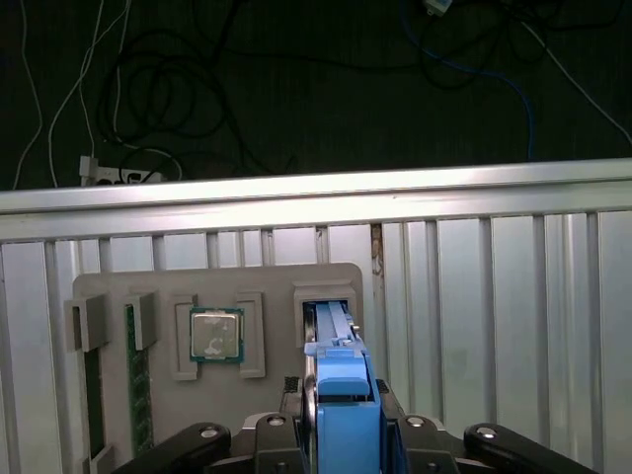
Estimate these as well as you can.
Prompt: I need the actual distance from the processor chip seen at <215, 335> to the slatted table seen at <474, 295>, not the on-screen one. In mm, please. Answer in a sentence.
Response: In the real scene, the processor chip seen at <215, 335> and the slatted table seen at <474, 295> are separated by 189 millimetres, point to point.

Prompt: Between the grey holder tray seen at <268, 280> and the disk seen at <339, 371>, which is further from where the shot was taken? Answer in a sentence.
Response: Comparing the disk seen at <339, 371> with the grey holder tray seen at <268, 280>, the object at greater depth is the grey holder tray.

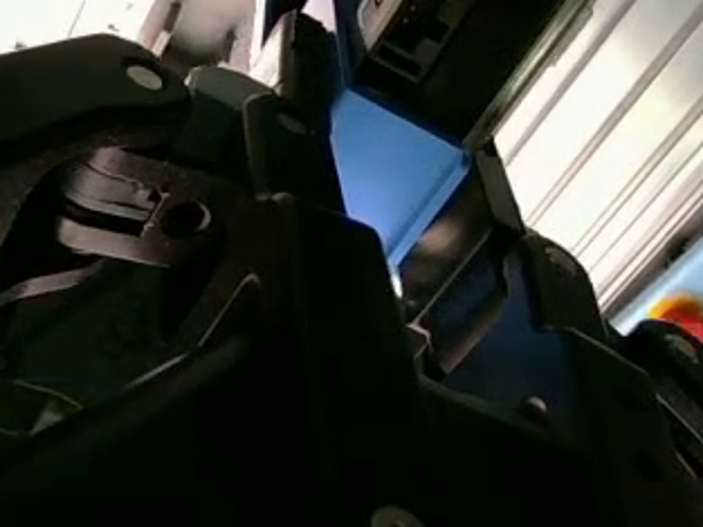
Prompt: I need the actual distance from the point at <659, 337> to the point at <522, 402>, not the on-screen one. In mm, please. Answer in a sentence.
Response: In the real scene, the point at <659, 337> and the point at <522, 402> are separated by 30 millimetres, point to point.

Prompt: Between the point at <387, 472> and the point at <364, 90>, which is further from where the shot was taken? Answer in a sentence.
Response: Comparing the point at <364, 90> with the point at <387, 472>, the object at greater depth is the point at <364, 90>.

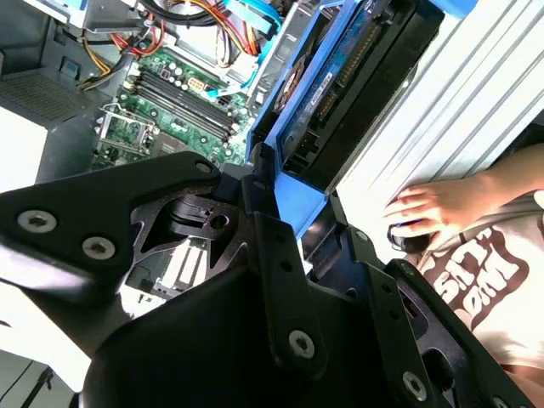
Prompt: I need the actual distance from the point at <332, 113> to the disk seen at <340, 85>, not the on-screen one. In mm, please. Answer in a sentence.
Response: In the real scene, the point at <332, 113> and the disk seen at <340, 85> are separated by 11 millimetres, point to point.

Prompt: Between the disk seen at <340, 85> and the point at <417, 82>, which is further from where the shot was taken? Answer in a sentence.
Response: Comparing the point at <417, 82> with the disk seen at <340, 85>, the object at greater depth is the point at <417, 82>.

